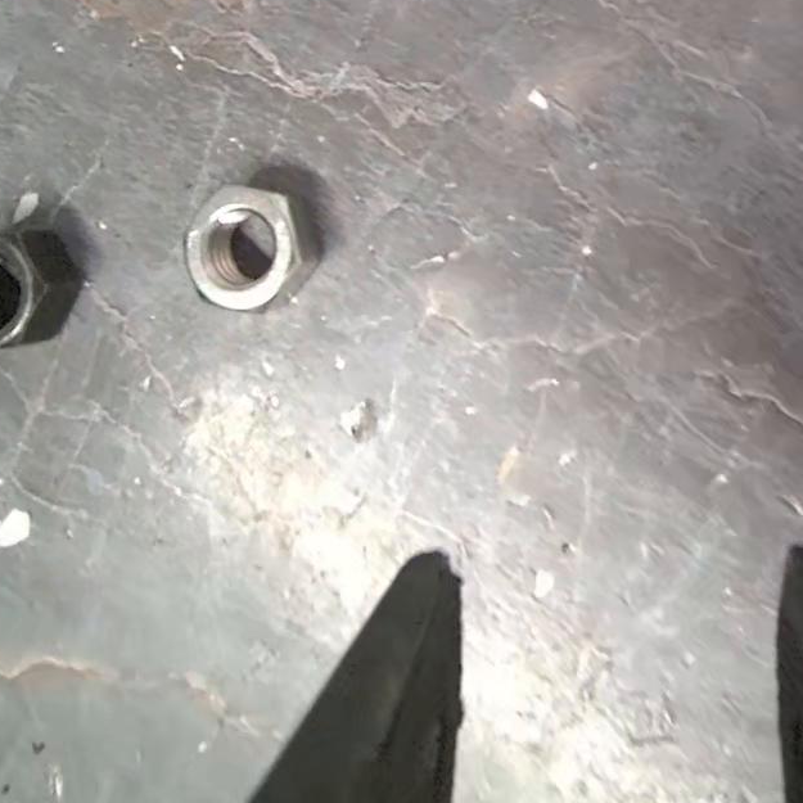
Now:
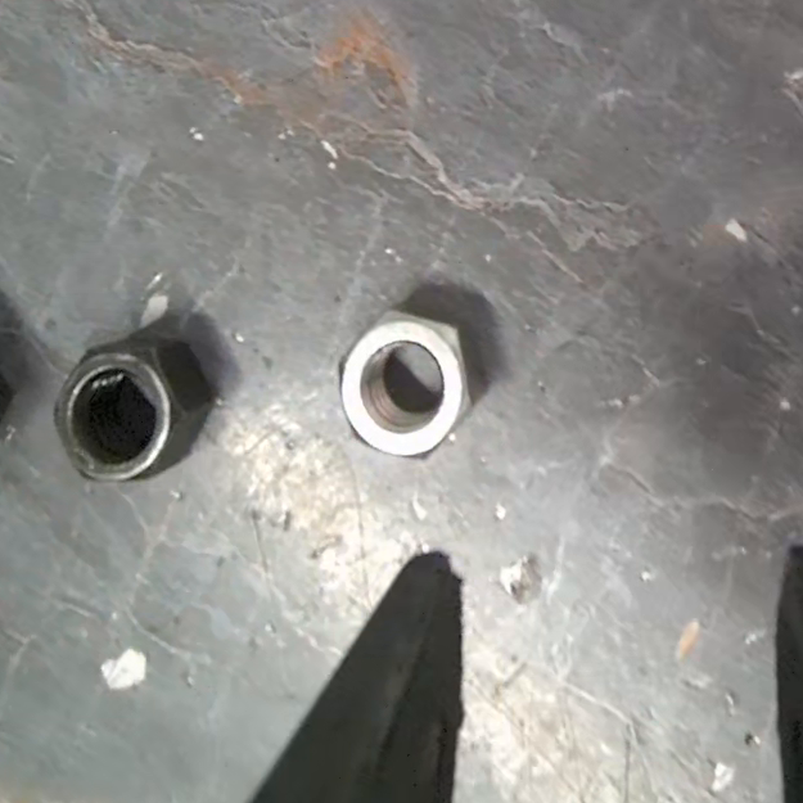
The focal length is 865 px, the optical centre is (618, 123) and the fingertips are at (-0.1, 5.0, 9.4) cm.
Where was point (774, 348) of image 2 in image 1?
[575, 202]
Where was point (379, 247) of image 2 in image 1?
[224, 136]
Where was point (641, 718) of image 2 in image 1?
[470, 537]
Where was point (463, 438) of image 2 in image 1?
[304, 300]
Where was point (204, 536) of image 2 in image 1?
[77, 403]
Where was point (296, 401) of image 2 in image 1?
[154, 277]
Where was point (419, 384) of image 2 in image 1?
[257, 249]
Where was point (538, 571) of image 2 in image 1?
[375, 413]
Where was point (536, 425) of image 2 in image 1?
[368, 285]
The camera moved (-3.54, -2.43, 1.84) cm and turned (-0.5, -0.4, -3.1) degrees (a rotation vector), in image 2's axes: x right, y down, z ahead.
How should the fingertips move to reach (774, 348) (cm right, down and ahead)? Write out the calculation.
Same point in image 1: (575, 202)
Lens distortion: small
Corrected for the turn = (575, 202) rotated by (0.5, 0.4, 3.1) degrees = (577, 192)
Parallax in x = 577 - 774 = -197 px
Pixels from centre = 577 - 618 = -41 px
Depth = (focal length * move right - pixels from centre * move ahead) / parallax = (865 * (-3.54) - (-41) * 1.84) / (-197) = (-3062.1 - (-75.44)) / (-197) = -2986.66 / (-197) = 15.2 cm
Right of the camera ≈ 2.7 cm
Down from the camera ≈ 3.7 cm
From the fingertips = (right, down, depth) - fingertips = (2.7, 3.7, 15.2) - (-0.1, 5.0, 9.4) = (2.8, -1.3, 5.8) cm
If I closed now, would that point be between the fingertips? no
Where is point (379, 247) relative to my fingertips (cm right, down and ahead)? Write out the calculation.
Same point in image 1: (224, 136)
Lens distortion: small
Corrected for the turn = (224, 136) rotated by (0.5, 0.4, 3.1) degrees = (231, 107)
Parallax in x = 231 - 379 = -148 px
Pixels from centre = 231 - 618 = -387 px
Depth = (focal length * move right - pixels from centre * move ahead) / parallax = (865 * (-3.54) - (-387) * 1.84) / (-148) = (-3062.1 - (-712.08)) / (-148) = -2350.02 / (-148) = 15.9 cm
Right of the camera ≈ -4.4 cm
Down from the camera ≈ 2.1 cm
From the fingertips = (right, down, depth) - fingertips = (-4.4, 2.1, 15.9) - (-0.1, 5.0, 9.4) = (-4.3, -2.9, 6.5) cm
If I closed now, would that point be between the fingertips? no
